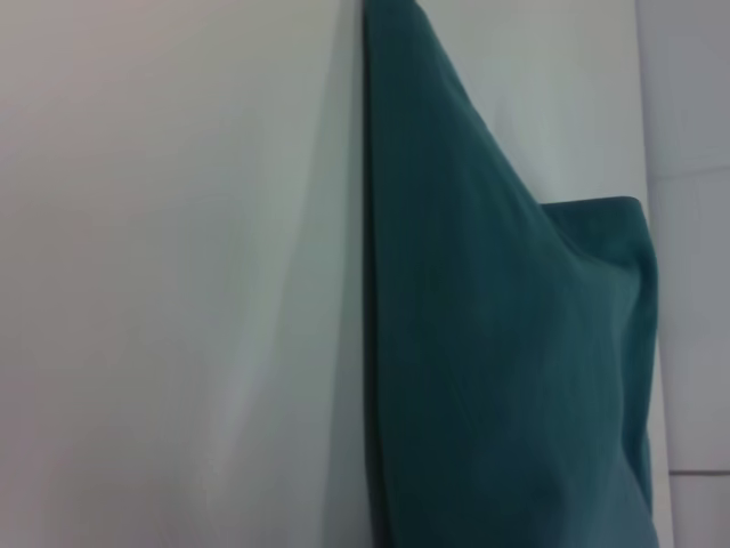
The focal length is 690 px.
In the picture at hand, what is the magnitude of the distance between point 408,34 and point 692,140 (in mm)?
742

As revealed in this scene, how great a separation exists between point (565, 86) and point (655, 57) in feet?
1.725

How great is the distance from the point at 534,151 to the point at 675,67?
0.638 metres

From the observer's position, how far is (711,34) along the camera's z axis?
3.063ft

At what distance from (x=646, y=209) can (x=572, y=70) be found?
367mm

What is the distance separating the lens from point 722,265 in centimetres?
81.5

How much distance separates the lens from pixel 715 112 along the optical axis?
0.892 meters

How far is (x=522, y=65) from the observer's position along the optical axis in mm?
429

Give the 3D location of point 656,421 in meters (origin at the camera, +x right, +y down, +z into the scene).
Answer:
(0.315, 0.151, 0.739)

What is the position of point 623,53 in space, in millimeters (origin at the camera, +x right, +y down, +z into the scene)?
(317, -269, 837)

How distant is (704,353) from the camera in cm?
79.0

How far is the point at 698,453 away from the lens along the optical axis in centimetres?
75.7

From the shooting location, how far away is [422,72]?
0.921ft

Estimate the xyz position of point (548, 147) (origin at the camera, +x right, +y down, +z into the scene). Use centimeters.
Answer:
(12.6, -8.7, 46.3)

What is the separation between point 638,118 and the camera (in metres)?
0.892

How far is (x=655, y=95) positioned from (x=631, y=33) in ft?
0.289

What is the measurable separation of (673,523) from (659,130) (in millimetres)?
492

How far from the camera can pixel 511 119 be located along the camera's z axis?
0.396 metres
